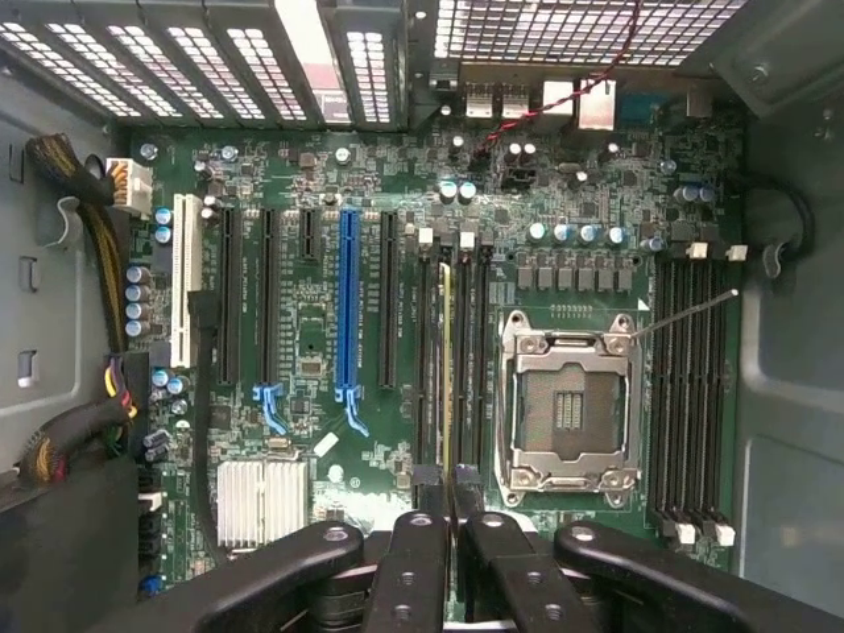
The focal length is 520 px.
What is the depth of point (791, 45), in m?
0.187
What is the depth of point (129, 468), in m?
0.242
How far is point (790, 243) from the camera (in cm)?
24.5
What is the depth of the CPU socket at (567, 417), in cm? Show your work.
Physical size ≈ 8.3 cm
Endpoints: (566, 491), (570, 331)
Apparent size = √((570 − 566)² + (491 − 331)²) = 160 px
Distance from the camera = focal length × physical size ÷ apparent size = 520 × 8.3 ÷ 160 = 27.0 cm
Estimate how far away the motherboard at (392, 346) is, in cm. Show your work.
Physical size ≈ 30.9 cm
Endpoints: (150, 354), (738, 335)
Apparent size = √((738 − 150)² + (354 − 335)²) = 588 px
Distance from the camera = focal length × physical size ÷ apparent size = 520 × 30.9 ÷ 588 = 27.3 cm
